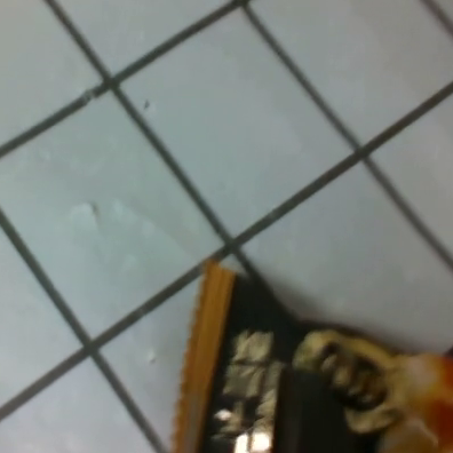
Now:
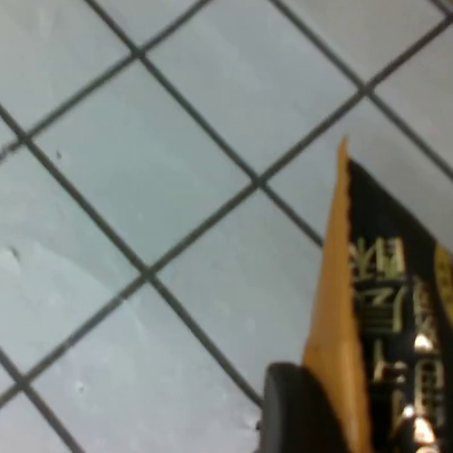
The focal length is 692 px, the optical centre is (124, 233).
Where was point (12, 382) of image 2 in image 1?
[79, 346]
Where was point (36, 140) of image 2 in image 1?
[123, 86]
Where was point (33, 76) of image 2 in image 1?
[125, 16]
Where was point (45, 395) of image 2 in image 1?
[114, 363]
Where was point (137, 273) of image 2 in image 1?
[221, 244]
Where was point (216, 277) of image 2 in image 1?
[308, 255]
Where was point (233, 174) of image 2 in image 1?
[335, 142]
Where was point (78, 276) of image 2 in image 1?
[158, 239]
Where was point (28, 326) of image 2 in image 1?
[100, 288]
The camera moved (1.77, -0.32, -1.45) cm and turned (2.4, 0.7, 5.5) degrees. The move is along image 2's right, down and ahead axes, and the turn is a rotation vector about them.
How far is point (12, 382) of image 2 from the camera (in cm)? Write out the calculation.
In image 1: (79, 346)
Lens distortion: small
Without the rotation = (79, 346) rotated by (-2.4, -0.7, -5.5) degrees = (83, 380)
Shift in x = 83 − 12 = 71 px
Pixels from centre = 83 − 124 = -41 px
Depth = (focal length × move right − pixels from centre × move ahead) ÷ shift = (692 × 1.77 − (-41) × (-1.45)) ÷ 71 = (1224.84 − 59.45) ÷ 71 = 1165.39 ÷ 71 = 16.4 cm
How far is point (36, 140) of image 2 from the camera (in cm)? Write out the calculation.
In image 1: (123, 86)
Lens distortion: small
Without the rotation = (123, 86) rotated by (-2.4, -0.7, -5.5) degrees = (102, 117)
Shift in x = 102 − 36 = 66 px
Pixels from centre = 102 − 124 = -22 px
Depth = (focal length × move right − pixels from centre × move ahead) ÷ shift = (692 × 1.77 − (-22) × (-1.45)) ÷ 66 = (1224.84 − 31.9) ÷ 66 = 1192.94 ÷ 66 = 18.1 cm
